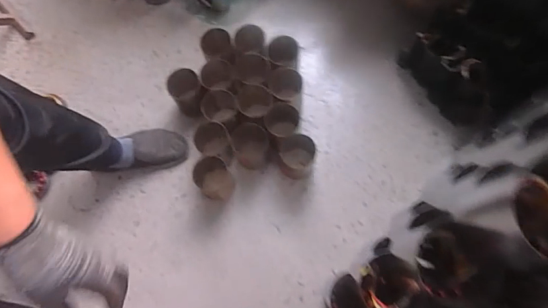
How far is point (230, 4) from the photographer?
4.041 feet

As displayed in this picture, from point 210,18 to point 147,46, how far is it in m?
0.21

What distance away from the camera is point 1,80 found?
0.71 m

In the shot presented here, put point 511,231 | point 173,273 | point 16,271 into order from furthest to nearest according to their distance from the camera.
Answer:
point 173,273 > point 511,231 > point 16,271

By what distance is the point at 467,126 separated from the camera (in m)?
1.05

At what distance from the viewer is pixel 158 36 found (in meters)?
1.21

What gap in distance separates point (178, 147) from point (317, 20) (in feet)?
1.90

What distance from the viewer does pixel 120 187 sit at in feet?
3.56

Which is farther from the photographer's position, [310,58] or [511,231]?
[310,58]

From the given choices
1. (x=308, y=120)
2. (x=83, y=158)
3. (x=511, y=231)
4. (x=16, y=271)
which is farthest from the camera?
(x=308, y=120)

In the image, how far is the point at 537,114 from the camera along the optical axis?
632 millimetres

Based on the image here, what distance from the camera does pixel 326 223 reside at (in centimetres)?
103.0

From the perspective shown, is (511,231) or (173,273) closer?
(511,231)

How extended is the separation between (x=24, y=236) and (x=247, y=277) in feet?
2.28

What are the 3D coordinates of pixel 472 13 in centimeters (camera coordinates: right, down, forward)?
(49.3, -35.0, 95.5)

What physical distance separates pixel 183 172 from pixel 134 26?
51.7cm

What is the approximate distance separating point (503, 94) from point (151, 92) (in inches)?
37.94

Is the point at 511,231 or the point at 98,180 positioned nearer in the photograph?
the point at 511,231

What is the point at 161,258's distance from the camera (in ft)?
3.38

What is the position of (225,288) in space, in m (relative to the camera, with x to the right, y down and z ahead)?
(-0.129, 0.357, 1.018)

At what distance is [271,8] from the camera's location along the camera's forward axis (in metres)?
1.22

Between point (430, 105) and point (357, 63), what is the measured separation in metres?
0.24

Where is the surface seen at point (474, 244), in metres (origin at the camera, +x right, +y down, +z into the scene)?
(0.285, 0.128, 0.545)
